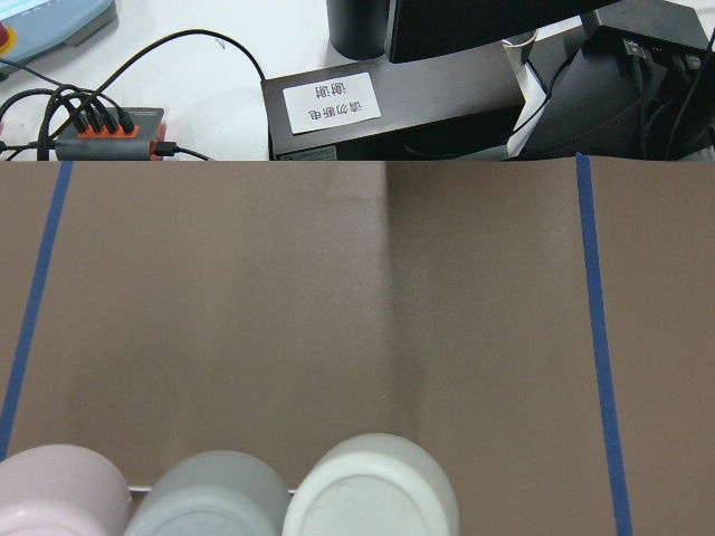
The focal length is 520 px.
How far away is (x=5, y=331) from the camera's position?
36.4cm

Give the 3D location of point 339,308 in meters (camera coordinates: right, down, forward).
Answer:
(-0.014, 0.030, 0.365)

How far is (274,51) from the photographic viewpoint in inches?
22.38

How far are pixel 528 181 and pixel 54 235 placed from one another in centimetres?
36.1

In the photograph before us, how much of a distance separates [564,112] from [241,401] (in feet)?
1.255

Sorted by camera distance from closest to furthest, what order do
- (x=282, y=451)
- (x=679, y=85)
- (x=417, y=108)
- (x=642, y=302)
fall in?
(x=282, y=451) < (x=642, y=302) < (x=417, y=108) < (x=679, y=85)

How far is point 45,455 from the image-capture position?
21.5 cm

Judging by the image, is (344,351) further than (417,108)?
No

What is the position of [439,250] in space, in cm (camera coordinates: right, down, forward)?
(5.9, -1.1, 37.8)

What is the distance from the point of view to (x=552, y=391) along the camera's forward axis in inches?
13.53

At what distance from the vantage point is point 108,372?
353mm

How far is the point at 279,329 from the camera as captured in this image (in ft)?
1.183

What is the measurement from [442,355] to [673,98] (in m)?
0.353

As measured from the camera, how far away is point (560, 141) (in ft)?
1.569

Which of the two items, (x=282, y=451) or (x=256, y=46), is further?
(x=256, y=46)

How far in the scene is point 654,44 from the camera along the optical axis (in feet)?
1.655

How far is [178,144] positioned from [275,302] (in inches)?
10.06

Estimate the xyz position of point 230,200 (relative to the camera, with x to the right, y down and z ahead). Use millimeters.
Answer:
(-98, -50, 394)

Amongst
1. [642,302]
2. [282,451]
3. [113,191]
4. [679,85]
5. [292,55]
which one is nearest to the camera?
[282,451]

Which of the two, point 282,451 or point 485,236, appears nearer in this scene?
point 282,451

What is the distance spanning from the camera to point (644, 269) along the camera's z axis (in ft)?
1.214

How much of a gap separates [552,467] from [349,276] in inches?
7.20

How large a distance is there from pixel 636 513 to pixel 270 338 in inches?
10.13
